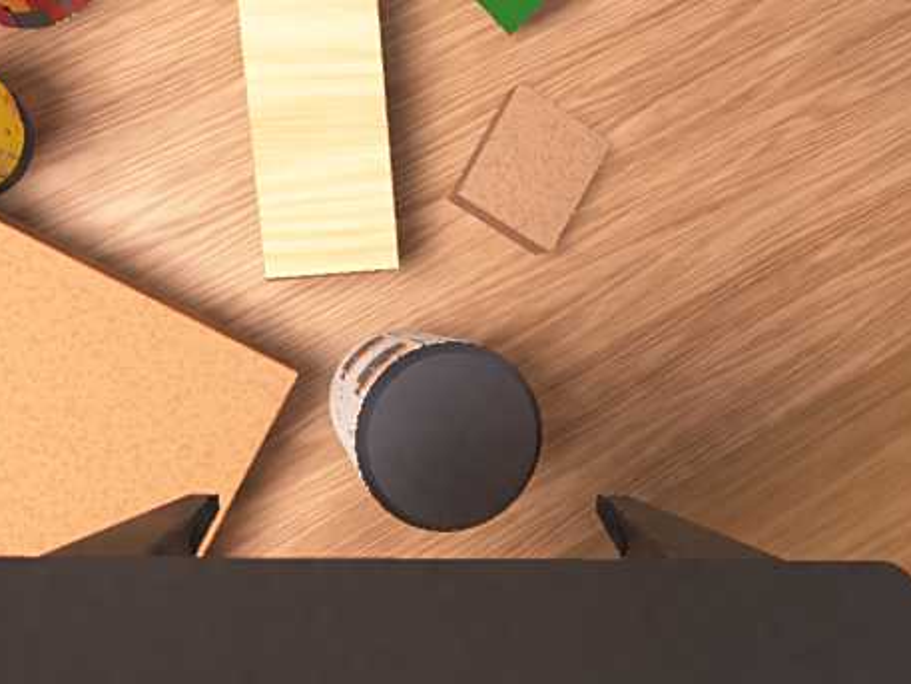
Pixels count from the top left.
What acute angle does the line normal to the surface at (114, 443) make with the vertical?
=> 0°.
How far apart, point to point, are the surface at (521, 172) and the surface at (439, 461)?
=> 16.3 cm.
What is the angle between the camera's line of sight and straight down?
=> 16°.
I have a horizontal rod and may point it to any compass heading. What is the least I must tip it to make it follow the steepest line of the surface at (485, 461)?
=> 0°.
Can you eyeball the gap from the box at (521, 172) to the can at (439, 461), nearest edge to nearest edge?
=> 6.6 cm.
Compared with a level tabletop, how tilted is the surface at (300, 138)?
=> 0°.
